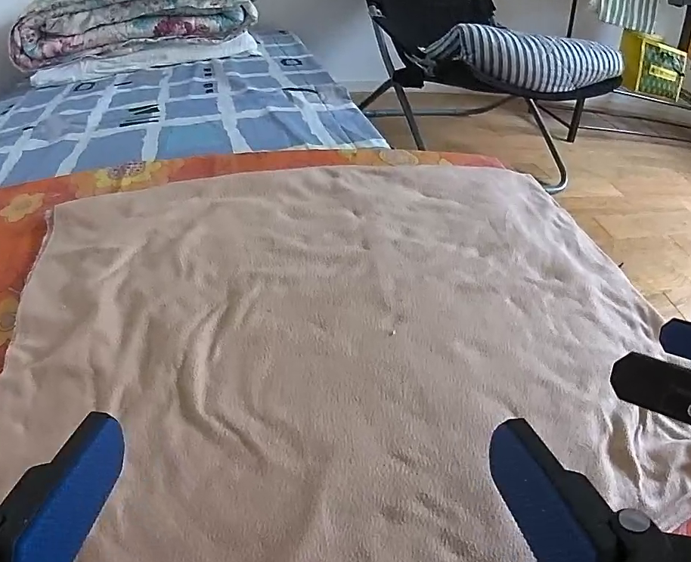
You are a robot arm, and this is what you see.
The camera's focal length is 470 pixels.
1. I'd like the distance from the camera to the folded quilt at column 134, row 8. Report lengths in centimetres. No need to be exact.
102
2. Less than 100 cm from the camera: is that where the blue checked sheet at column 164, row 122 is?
Yep
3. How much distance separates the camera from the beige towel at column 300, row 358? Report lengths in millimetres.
358
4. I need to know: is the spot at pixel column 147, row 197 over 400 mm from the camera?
Yep
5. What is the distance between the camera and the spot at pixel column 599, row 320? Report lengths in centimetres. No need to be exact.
43
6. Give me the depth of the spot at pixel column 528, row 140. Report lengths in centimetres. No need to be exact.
163
